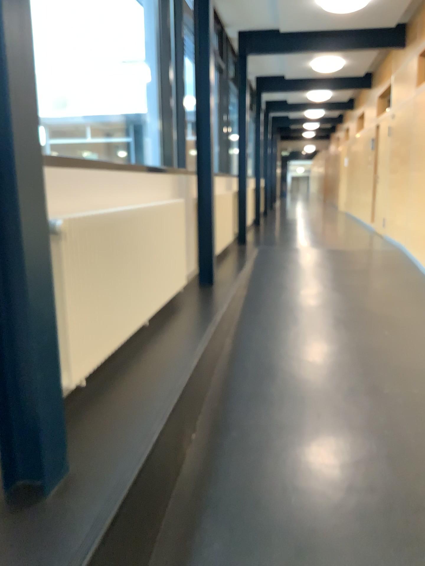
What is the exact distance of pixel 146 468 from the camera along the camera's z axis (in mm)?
1837

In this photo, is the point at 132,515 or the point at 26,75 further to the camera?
the point at 132,515

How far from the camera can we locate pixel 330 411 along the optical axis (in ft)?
9.30

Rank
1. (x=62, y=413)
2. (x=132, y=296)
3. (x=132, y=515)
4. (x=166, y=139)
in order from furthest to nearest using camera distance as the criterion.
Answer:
1. (x=166, y=139)
2. (x=132, y=296)
3. (x=62, y=413)
4. (x=132, y=515)

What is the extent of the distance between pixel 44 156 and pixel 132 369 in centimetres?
136

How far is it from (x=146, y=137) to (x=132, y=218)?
1.58 m

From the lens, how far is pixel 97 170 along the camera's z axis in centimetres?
265

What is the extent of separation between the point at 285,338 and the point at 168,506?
80.1 inches

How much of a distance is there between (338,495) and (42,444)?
135cm

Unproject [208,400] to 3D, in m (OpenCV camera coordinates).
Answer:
(-0.02, 0.77, 3.01)

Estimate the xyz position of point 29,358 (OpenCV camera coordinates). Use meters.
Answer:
(-0.56, 0.25, 1.48)

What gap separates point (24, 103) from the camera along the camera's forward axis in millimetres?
1390

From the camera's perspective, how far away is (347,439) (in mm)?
2562

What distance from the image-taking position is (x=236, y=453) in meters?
2.47

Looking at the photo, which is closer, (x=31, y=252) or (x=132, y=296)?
(x=31, y=252)

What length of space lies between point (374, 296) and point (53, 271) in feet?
12.4

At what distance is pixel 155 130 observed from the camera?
4.25 metres

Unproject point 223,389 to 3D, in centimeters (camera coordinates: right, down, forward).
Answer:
(8, 73, 313)

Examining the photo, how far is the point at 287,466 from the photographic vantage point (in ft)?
7.76

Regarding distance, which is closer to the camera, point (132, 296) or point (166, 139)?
point (132, 296)

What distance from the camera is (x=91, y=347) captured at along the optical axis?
7.47ft

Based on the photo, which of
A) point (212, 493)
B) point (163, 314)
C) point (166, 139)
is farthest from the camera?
point (166, 139)

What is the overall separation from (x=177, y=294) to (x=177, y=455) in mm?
2089
